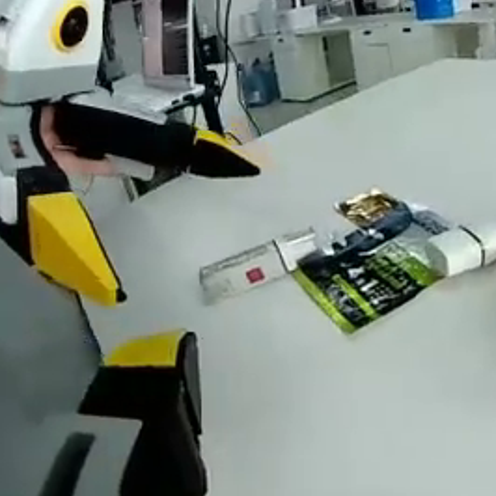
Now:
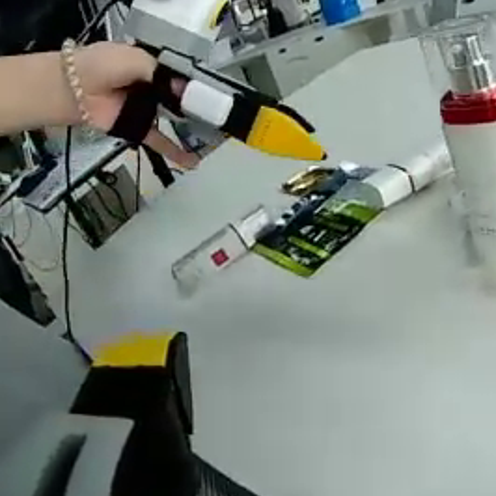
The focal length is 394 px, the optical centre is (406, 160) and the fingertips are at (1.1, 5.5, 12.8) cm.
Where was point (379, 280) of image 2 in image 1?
[424, 365]
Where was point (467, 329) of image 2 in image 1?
out of view
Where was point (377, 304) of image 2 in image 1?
[415, 394]
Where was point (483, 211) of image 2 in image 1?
out of view
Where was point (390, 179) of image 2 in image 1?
[460, 249]
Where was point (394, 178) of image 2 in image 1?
[465, 248]
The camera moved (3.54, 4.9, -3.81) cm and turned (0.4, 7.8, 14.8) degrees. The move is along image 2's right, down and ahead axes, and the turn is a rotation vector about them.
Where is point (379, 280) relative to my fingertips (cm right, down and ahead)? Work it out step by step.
In image 1: (424, 365)
Lens distortion: too large to triangulate
Depth by eye: about 28.2 cm
Right of the camera: about -2.0 cm
Down from the camera: about 9.0 cm
Offset = (right, down, depth) - fingertips = (-2.0, 9.0, 28.2) - (1.1, 5.5, 12.8) = (-3.1, 3.5, 15.4) cm
Is that point where the fingertips would close? no
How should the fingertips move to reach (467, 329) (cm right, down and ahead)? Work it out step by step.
In image 1: out of view, so can't triangulate
Depth by eye: about 21.8 cm
Right of the camera: about 3.6 cm
Down from the camera: about 10.1 cm
Offset = (right, down, depth) - fingertips = (3.6, 10.1, 21.8) - (1.1, 5.5, 12.8) = (2.5, 4.6, 9.0) cm
Is that point where the fingertips would close? no
